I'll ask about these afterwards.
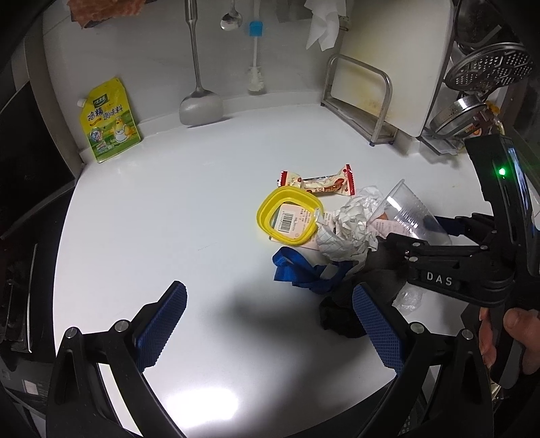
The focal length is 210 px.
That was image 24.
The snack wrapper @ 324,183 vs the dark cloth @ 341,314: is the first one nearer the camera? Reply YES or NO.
NO
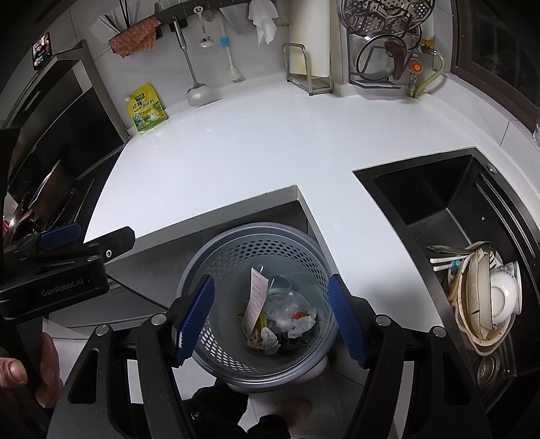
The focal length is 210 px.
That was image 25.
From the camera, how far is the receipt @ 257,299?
about 17.5 in
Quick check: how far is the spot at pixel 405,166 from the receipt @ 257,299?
about 15.9 in
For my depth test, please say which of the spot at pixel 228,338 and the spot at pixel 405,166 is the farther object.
the spot at pixel 228,338
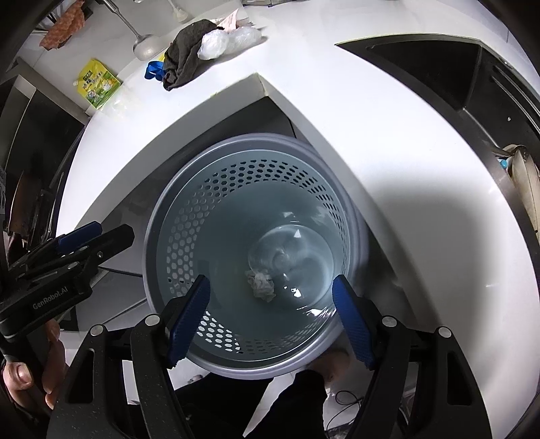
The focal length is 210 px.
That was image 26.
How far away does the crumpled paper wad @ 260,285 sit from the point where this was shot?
about 15.9 in
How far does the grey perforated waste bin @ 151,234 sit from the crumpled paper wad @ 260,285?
about 9.3 in
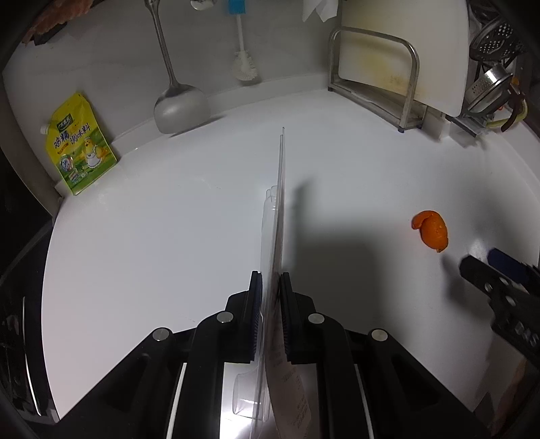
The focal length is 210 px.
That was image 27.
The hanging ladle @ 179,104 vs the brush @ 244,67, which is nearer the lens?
the hanging ladle
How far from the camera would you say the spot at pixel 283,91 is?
about 14.6 in
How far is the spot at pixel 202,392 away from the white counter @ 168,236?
about 7.0 in
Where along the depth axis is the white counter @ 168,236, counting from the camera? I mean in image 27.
about 7.7 in
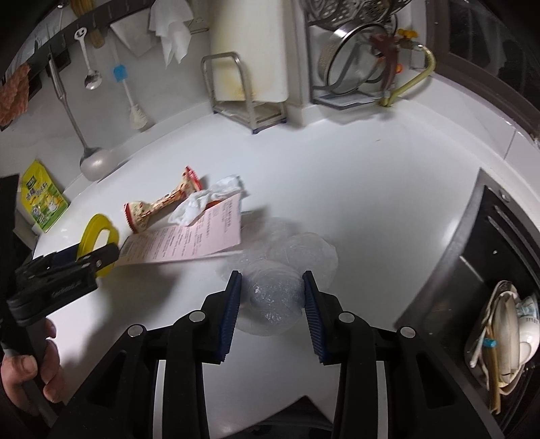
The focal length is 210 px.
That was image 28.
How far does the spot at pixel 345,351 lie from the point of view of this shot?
about 2.4 in
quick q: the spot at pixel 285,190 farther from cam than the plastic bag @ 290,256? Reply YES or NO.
YES
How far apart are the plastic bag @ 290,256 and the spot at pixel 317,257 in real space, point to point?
about 0.7 in
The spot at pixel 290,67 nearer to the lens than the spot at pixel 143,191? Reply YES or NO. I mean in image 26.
YES
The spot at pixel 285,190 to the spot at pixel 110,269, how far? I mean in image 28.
about 8.9 in
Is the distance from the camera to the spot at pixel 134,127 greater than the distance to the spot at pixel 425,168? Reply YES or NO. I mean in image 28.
YES
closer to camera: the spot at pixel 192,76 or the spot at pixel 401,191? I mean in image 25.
the spot at pixel 401,191
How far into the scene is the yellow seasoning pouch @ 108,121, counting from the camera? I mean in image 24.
about 12.0 in
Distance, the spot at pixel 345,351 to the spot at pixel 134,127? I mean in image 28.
about 22.2 in
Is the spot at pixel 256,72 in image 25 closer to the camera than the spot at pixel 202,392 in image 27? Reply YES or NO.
NO
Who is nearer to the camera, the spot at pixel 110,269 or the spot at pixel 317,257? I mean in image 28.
the spot at pixel 317,257
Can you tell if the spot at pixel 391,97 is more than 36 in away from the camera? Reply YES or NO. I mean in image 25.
NO
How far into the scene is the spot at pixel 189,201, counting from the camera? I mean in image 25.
about 12.9 in
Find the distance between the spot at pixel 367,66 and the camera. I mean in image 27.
about 10.5 in
